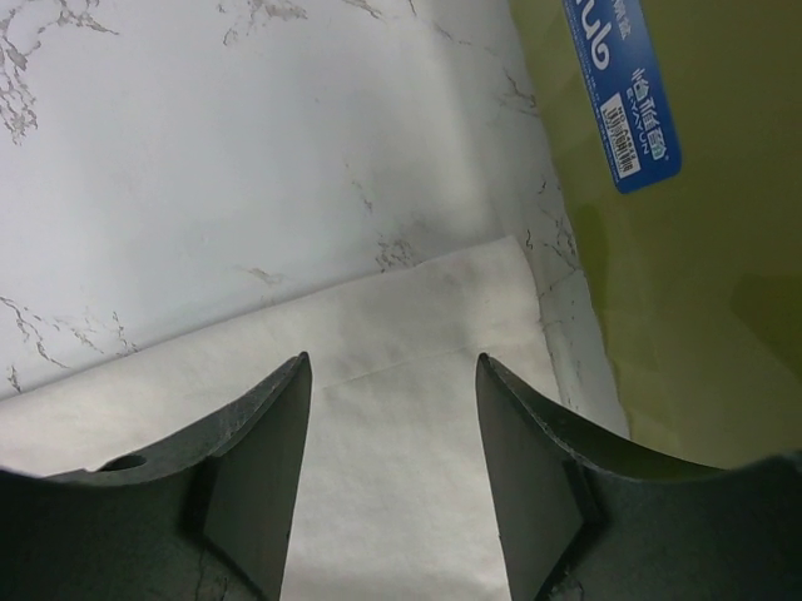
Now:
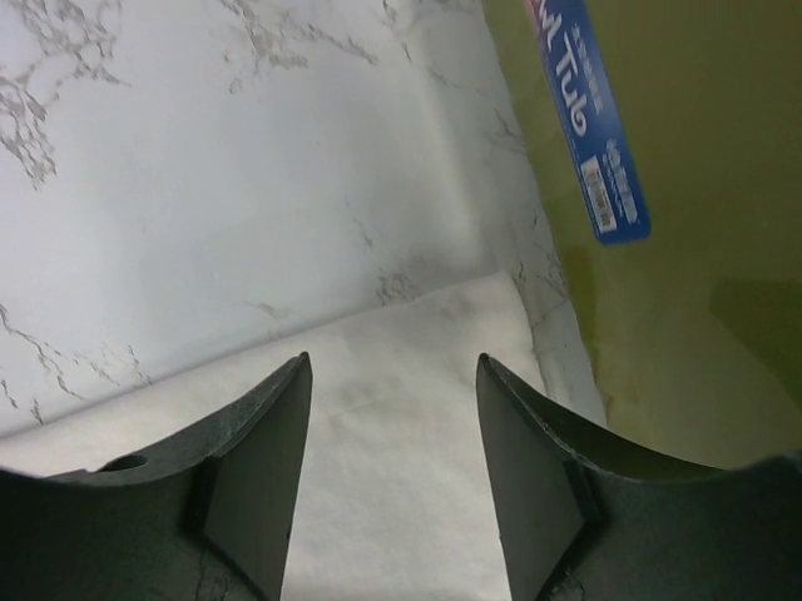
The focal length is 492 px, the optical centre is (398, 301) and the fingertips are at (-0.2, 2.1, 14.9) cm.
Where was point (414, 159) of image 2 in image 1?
[417, 119]
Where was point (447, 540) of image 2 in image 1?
[447, 520]
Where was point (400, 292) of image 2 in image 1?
[400, 259]
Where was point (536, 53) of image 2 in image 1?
out of view
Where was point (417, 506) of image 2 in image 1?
[416, 484]
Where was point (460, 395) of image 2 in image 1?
[462, 368]
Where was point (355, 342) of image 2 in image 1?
[352, 310]
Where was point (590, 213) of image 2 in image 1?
[609, 158]
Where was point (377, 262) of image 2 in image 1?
[377, 227]
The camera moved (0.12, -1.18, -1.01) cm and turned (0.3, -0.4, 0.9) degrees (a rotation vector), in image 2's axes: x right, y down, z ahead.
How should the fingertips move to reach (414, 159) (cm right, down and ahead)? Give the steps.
Same point in image 1: (417, 119)
Lens distortion: small
With the camera's turn undone = (417, 119) rotated by (-0.3, 0.4, -0.9) degrees = (418, 122)
Shift in y = 122 − 159 = -37 px
Pixels from centre = 122 − 301 = -179 px
Depth = (focal length × move down − pixels from centre × move ahead) ÷ shift = (492 × (-1.18) − (-179) × (-1.01)) ÷ (-37) = (-580.56 − 180.79) ÷ (-37) = -761.35 ÷ (-37) = 20.6 cm
Right of the camera = (x − centre x) × depth ÷ focal length = (414 − 398) × 20.6 ÷ 492 = 0.7 cm
Down from the camera = (y − centre y) × depth ÷ focal length = (159 − 301) × 20.6 ÷ 492 = -5.9 cm
Offset = (right, down, depth) − fingertips = (0.7, -5.9, 20.6) − (-0.2, 2.1, 14.9) = (0.9, -8.0, 5.7) cm
Between the fingers? no
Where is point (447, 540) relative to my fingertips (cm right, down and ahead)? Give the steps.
Same point in image 1: (447, 520)
Lens distortion: small
With the camera's turn undone = (447, 520) rotated by (-0.3, 0.4, -0.9) degrees = (454, 522)
Shift in y = 522 − 540 = -18 px
Pixels from centre = 522 − 301 = 221 px
Depth = (focal length × move down − pixels from centre × move ahead) ÷ shift = (492 × (-1.18) − 221 × (-1.01)) ÷ (-18) = (-580.56 − (-223.21)) ÷ (-18) = -357.35 ÷ (-18) = 19.9 cm
Right of the camera = (x − centre x) × depth ÷ focal length = (447 − 398) × 19.9 ÷ 492 = 2.0 cm
Down from the camera = (y − centre y) × depth ÷ focal length = (540 − 301) × 19.9 ÷ 492 = 9.7 cm
Offset = (right, down, depth) − fingertips = (2.0, 9.7, 19.9) − (-0.2, 2.1, 14.9) = (2.2, 7.6, 5.0) cm
Between the fingers? no
